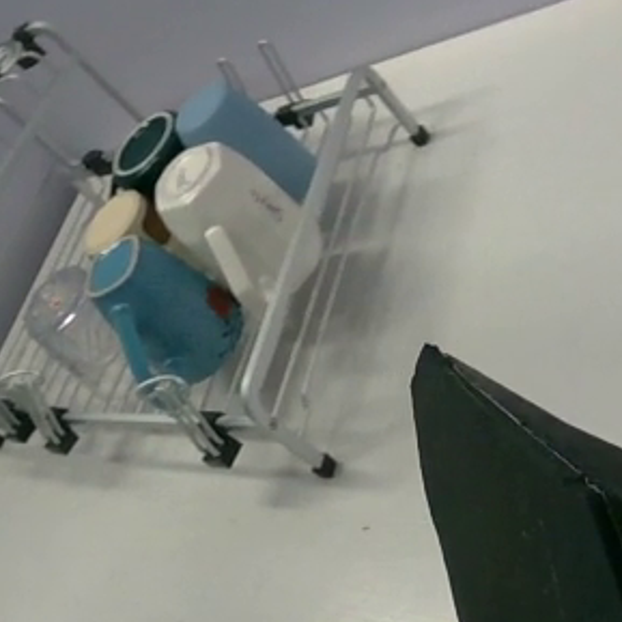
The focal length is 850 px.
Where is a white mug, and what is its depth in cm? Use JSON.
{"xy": [227, 211], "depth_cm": 57.7}
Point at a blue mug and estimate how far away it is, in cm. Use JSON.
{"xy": [177, 323], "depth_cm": 60.4}
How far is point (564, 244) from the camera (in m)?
0.548
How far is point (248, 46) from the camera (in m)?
0.855
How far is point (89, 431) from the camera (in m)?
0.775
